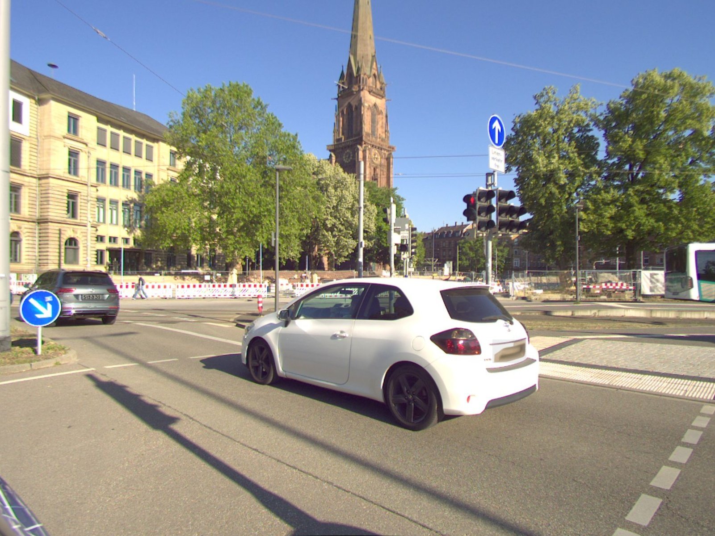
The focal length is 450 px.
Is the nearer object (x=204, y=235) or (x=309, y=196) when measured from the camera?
(x=204, y=235)

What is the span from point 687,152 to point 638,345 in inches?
1554

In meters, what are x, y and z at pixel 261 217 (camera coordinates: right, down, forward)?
(-9.04, -4.60, 41.71)

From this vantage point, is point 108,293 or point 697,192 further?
point 697,192

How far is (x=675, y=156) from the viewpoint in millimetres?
41288

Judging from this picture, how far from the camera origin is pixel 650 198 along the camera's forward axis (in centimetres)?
4215

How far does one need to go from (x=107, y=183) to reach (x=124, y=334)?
48.4 m

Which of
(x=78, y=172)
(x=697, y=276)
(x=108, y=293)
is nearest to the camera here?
(x=108, y=293)

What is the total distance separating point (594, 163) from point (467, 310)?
49894 mm

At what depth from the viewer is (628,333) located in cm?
1099

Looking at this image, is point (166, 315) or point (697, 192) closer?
point (166, 315)

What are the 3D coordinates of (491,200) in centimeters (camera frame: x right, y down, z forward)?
(255, -126, 857)

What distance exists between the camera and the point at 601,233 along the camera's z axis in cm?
4371

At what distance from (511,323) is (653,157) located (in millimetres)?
44206

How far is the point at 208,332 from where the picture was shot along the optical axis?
12.2 m

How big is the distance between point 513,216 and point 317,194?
40.4 meters

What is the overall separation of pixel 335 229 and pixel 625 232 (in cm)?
3315

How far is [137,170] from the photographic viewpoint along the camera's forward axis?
56.5m

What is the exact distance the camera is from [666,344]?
9515mm

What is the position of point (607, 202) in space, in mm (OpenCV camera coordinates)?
(22117, -5685, 39857)

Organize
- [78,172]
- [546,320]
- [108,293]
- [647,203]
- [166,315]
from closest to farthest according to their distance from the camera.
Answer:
1. [546,320]
2. [108,293]
3. [166,315]
4. [647,203]
5. [78,172]

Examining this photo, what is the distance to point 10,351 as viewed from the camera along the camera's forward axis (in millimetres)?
7685

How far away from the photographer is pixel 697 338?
984cm
